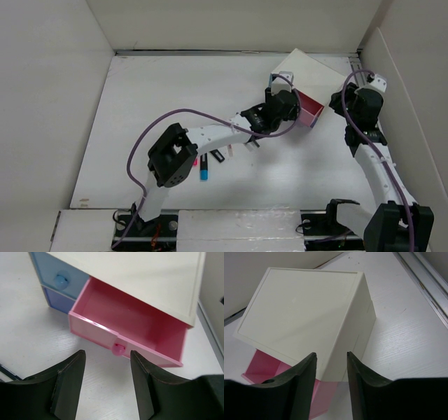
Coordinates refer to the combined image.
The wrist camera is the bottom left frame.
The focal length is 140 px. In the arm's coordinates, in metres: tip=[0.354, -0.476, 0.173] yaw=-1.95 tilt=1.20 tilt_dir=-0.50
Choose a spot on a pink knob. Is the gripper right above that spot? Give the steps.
Pink knob: pixel (118, 349)
Spot straight below the gripper: (88, 365)
Gap right in the picture ~ 0.024 m
Gap up in the picture ~ 0.011 m
Picture right, in the arm's axes = (cos(yaw), sin(yaw)) = (cos(-1.95), sin(-1.95)) = (-0.370, -0.929)
Picture up, in the arm's axes = (-sin(yaw), cos(yaw)) = (0.929, -0.370)
Move = gap right * picture right + gap up * picture up = 0.024 * (-0.370, -0.929) + 0.011 * (0.929, -0.370) = (0.001, -0.026) m
Goal = tip + move = (0.354, -0.476) + (0.001, -0.026) = (0.355, -0.502) m
Length of the move = sqrt(0.001**2 + (-0.026)**2) = 0.026 m
Lined up (within 0.02 m)? 0.026 >= 0.02, so no
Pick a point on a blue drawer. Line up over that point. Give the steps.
Blue drawer: pixel (57, 273)
Spot straight below the gripper: (88, 365)
Gap right in the picture ~ -0.063 m
Gap up in the picture ~ 0.106 m
Picture right, in the arm's axes = (cos(yaw), sin(yaw)) = (cos(-1.95), sin(-1.95)) = (-0.370, -0.929)
Picture up, in the arm's axes = (-sin(yaw), cos(yaw)) = (0.929, -0.370)
Move = gap right * picture right + gap up * picture up = -0.063 * (-0.370, -0.929) + 0.106 * (0.929, -0.370) = (0.122, 0.019) m
Goal = tip + move = (0.354, -0.476) + (0.122, 0.019) = (0.476, -0.457) m
Length of the move = sqrt(0.122**2 + 0.019**2) = 0.123 m
Lined up already (within 0.02 m)? 0.123 >= 0.02, so no
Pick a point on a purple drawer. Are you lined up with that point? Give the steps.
Purple drawer: pixel (56, 303)
Spot straight below the gripper: (88, 365)
Gap right in the picture ~ -0.074 m
Gap up in the picture ~ 0.117 m
Picture right, in the arm's axes = (cos(yaw), sin(yaw)) = (cos(-1.95), sin(-1.95)) = (-0.370, -0.929)
Picture up, in the arm's axes = (-sin(yaw), cos(yaw)) = (0.929, -0.370)
Move = gap right * picture right + gap up * picture up = -0.074 * (-0.370, -0.929) + 0.117 * (0.929, -0.370) = (0.136, 0.025) m
Goal = tip + move = (0.354, -0.476) + (0.136, 0.025) = (0.490, -0.451) m
Length of the move = sqrt(0.136**2 + 0.025**2) = 0.138 m
Lined up (within 0.02 m)? 0.138 >= 0.02, so no
